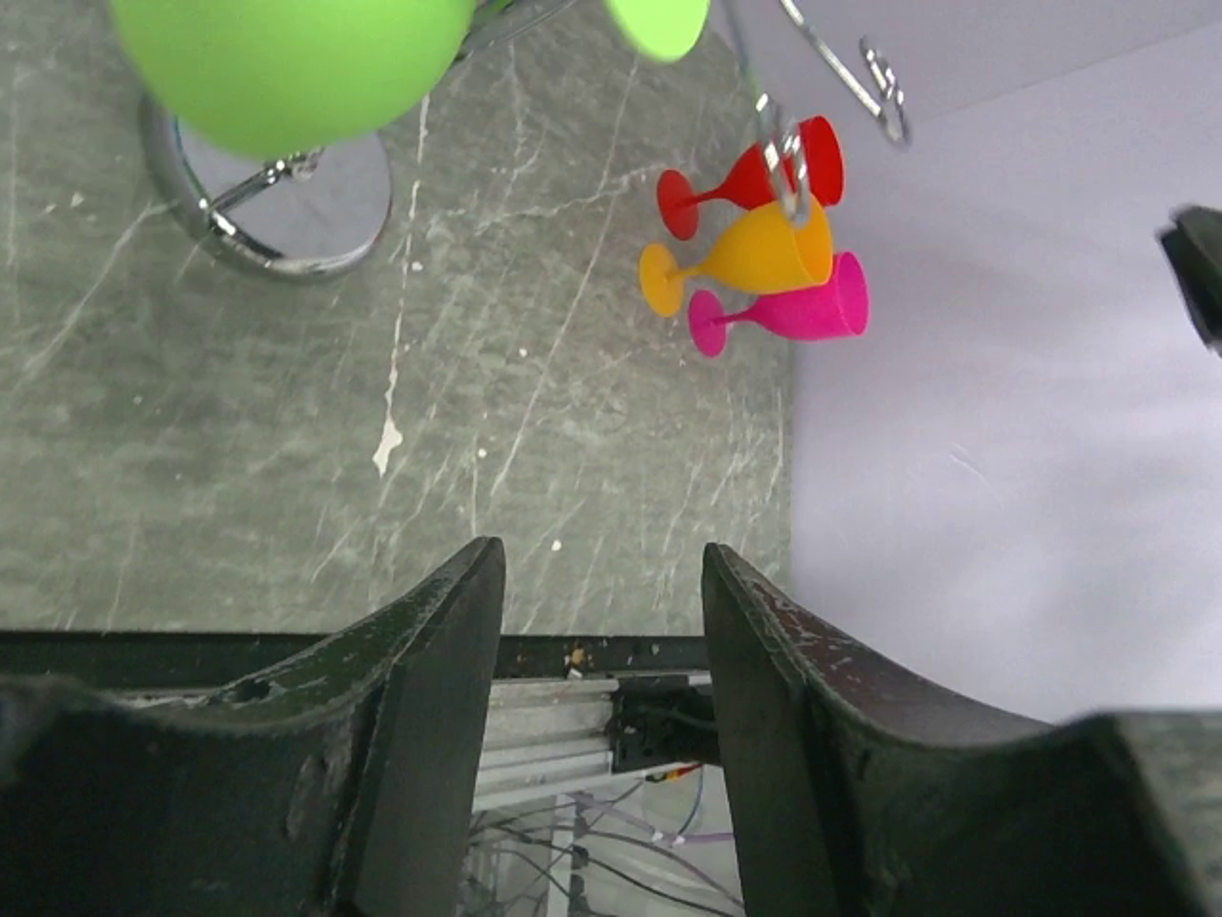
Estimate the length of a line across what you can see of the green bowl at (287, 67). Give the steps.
Physical size: about 8.5 cm
Edge pixels: (144, 80), (438, 80)
Size in pixels = 438 - 144 = 294 px
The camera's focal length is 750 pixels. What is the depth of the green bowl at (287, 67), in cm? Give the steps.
Depth = focal length * physical size / size in pixels = 750 * 8.5 / 294 = 21.7 cm
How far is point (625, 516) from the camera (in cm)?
68.9
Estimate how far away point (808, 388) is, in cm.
100.7
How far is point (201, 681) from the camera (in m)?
0.41
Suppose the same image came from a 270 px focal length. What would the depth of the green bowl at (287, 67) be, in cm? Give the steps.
Depth = focal length * physical size / size in pixels = 270 * 8.5 / 294 = 7.8 cm
